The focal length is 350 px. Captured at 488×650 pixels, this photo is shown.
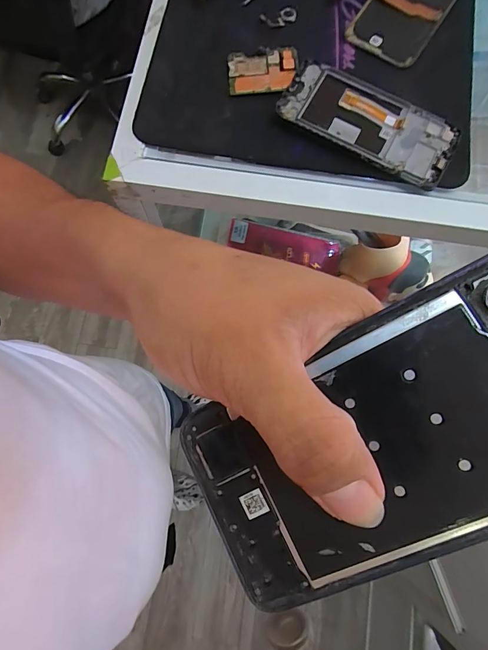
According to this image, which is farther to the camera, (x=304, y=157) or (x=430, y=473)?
(x=304, y=157)

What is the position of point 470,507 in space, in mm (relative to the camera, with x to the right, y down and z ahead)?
(67, 54, 104)

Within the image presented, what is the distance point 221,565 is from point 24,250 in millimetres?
1232

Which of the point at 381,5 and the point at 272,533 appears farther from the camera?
the point at 381,5

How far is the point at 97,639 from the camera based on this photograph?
0.21 meters

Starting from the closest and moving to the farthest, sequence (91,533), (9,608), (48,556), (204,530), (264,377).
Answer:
(264,377) < (9,608) < (48,556) < (91,533) < (204,530)

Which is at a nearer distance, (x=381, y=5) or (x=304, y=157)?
(x=304, y=157)

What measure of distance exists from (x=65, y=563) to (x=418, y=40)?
20.34 inches

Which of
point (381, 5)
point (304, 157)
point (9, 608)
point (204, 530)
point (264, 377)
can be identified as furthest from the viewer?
point (204, 530)

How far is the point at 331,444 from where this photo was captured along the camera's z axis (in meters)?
0.09

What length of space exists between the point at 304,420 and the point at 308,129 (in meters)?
0.29

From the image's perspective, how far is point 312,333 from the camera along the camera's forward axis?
0.12 meters

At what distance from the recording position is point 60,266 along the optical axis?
0.19m

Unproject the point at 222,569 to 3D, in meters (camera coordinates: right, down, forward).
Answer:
(-0.070, 0.806, 1.109)

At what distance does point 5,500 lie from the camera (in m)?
0.15

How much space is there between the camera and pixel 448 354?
0.11 m

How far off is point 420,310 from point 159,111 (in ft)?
1.04

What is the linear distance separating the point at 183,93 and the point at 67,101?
1.55 metres

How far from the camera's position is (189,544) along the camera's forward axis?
112.3cm

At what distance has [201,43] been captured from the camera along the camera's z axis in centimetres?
35.0

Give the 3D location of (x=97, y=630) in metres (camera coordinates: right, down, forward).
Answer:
(-0.094, 0.197, 0.211)

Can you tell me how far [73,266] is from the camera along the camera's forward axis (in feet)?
0.61

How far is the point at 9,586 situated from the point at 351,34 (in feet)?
1.61
